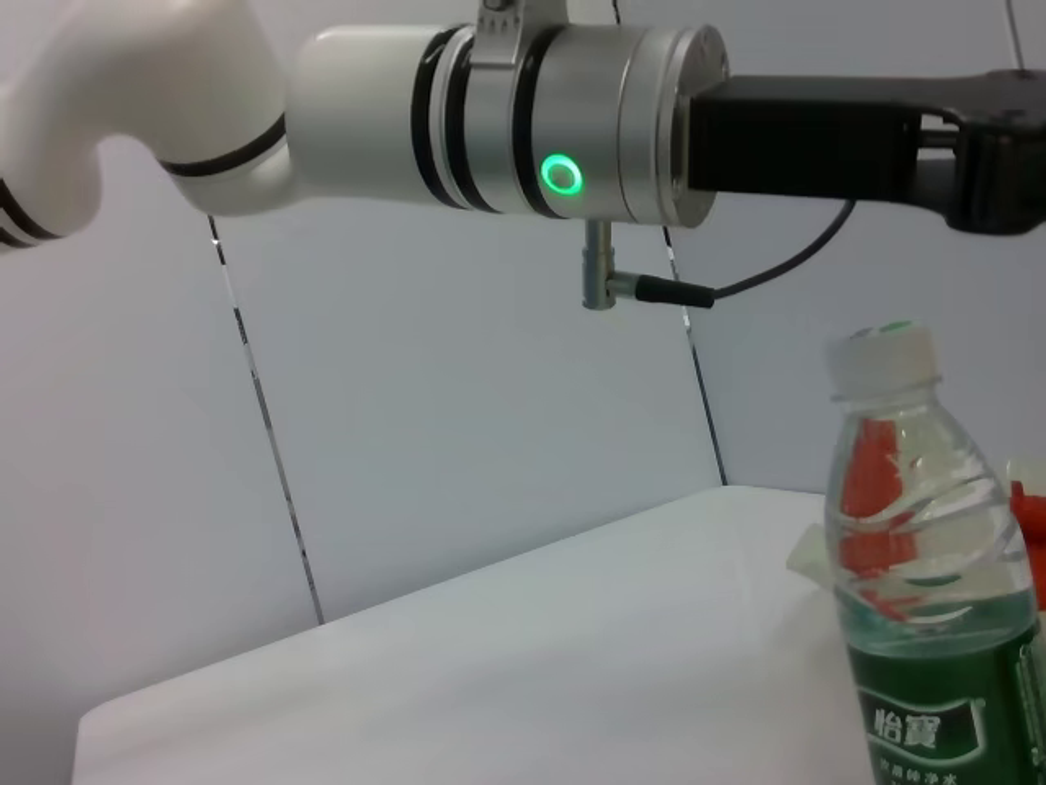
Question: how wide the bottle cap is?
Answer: 2.0 centimetres

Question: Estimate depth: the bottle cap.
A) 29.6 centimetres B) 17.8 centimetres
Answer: A

